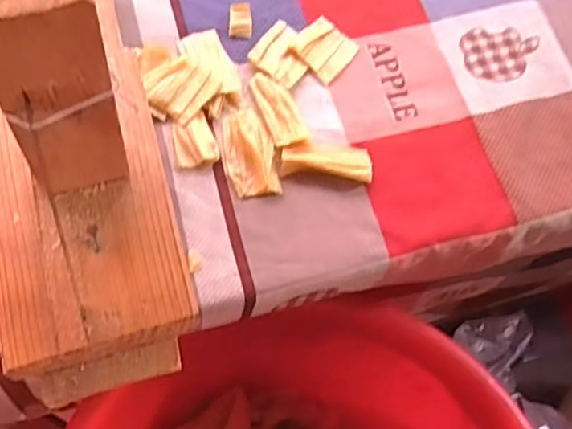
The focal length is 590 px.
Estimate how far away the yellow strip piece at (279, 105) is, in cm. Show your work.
Endpoints: (258, 72), (294, 145)
Real size: about 4.8 cm
Size in pixels = sqrt((294 - 258)^2 + (145 - 72)^2) = 81 px
Depth = focal length * real size / size in pixels = 590 * 4.8 / 81 = 35.0 cm
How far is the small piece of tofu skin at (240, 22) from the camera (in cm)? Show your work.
Endpoints: (240, 2), (240, 39)
Real size: about 2.3 cm
Size in pixels = 39 - 2 = 37 px
Depth = focal length * real size / size in pixels = 590 * 2.3 / 37 = 36.7 cm
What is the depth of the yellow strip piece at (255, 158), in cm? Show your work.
Endpoints: (241, 108), (256, 196)
Real size: about 5.1 cm
Size in pixels = sqrt((256 - 241)^2 + (196 - 108)^2) = 89 px
Depth = focal length * real size / size in pixels = 590 * 5.1 / 89 = 33.8 cm
